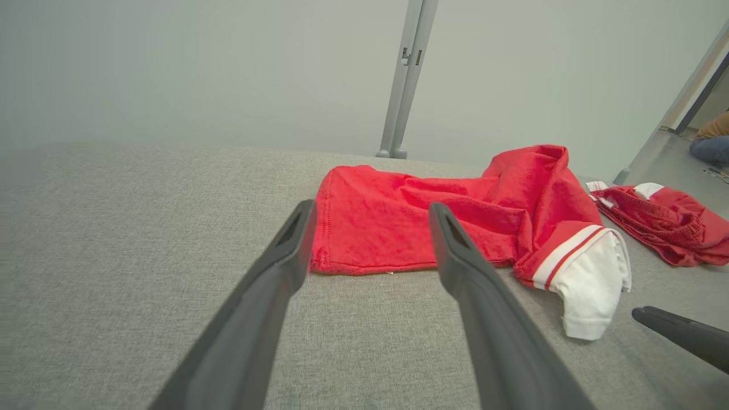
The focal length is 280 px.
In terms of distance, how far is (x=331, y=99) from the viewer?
0.662 meters

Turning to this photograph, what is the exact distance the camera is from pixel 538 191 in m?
0.290

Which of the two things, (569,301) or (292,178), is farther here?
(292,178)

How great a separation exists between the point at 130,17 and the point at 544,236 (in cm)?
76.7

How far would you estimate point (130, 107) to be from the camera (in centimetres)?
59.3

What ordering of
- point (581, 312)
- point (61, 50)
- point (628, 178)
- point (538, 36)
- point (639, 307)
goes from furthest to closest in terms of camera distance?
1. point (628, 178)
2. point (538, 36)
3. point (61, 50)
4. point (639, 307)
5. point (581, 312)

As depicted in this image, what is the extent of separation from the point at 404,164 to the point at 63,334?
0.397 m

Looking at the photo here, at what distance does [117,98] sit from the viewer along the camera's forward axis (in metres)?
0.578

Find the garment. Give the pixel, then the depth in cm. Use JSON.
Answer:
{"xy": [410, 227], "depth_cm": 25.8}

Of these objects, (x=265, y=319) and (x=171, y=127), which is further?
(x=171, y=127)

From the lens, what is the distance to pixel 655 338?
0.225 m

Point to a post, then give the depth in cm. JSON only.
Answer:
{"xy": [406, 80], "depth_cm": 67.8}

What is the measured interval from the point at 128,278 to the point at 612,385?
1.168 feet

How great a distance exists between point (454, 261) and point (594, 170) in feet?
3.922

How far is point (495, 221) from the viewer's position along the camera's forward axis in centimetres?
27.1

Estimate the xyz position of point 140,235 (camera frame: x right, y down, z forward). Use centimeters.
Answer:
(-18.6, 3.3, 22.5)

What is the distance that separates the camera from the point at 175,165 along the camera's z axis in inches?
12.64

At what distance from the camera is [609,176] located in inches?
39.12

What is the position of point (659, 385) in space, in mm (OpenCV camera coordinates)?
(223, 144, 192)
